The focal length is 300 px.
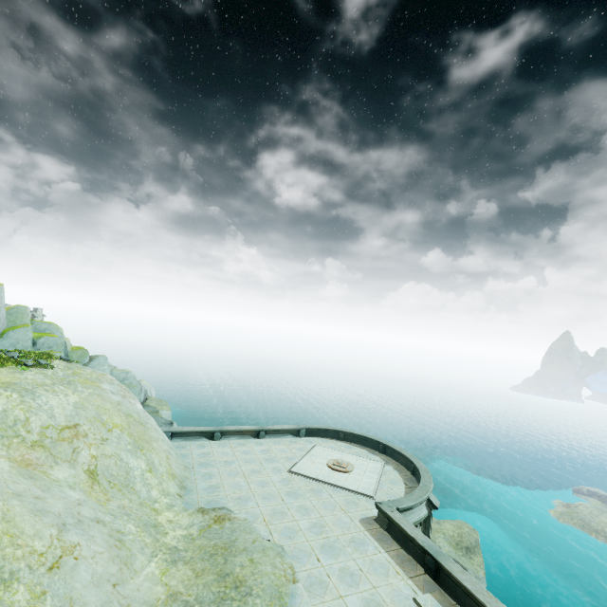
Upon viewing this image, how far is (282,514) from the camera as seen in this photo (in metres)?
15.6

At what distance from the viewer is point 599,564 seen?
32.6m

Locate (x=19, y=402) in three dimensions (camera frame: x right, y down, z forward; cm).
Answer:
(-1241, 433, 1326)

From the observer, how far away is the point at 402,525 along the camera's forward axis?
14.5 m

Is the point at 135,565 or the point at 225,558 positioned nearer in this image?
the point at 135,565

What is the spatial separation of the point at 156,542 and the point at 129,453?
5.28 metres

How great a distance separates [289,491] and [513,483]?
68.6 metres

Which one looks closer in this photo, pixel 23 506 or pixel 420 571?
pixel 23 506

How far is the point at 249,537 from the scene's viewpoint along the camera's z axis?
42.9 ft

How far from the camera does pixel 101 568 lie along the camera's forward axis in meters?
9.49

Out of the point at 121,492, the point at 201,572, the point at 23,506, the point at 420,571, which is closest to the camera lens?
the point at 23,506

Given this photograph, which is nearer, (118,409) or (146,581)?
(146,581)

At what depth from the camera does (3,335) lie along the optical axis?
19.5 m

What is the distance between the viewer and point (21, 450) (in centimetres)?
1180

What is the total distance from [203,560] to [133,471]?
19.9 feet

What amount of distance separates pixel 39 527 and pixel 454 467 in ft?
198

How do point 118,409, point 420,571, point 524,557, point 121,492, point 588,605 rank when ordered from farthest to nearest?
1. point 524,557
2. point 588,605
3. point 118,409
4. point 121,492
5. point 420,571

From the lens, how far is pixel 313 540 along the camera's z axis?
1402 cm

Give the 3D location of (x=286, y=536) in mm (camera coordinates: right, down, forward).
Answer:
(-769, 10789, 14062)

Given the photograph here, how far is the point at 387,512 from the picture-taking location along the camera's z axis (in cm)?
1541

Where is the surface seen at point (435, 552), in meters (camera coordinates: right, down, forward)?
(5.62, 10.58, 12.90)

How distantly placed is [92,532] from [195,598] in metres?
4.12

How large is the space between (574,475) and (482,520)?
5971cm
